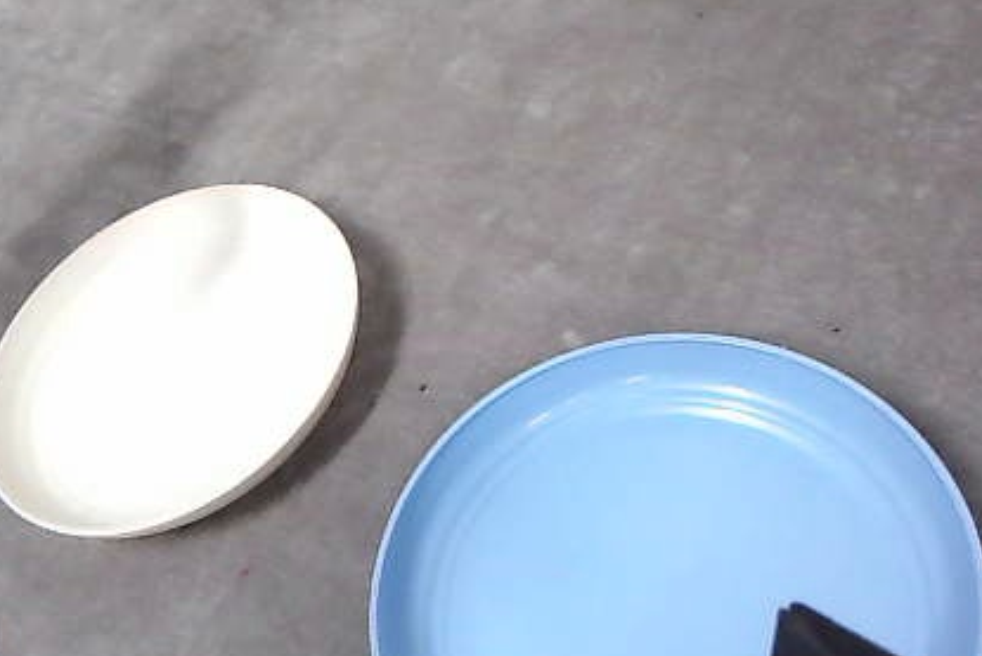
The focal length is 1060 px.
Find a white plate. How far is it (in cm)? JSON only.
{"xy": [166, 358], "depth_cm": 52.6}
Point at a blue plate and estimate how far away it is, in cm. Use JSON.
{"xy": [670, 602], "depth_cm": 36.9}
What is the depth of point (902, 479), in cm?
35.2
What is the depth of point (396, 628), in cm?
38.6
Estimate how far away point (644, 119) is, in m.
0.51
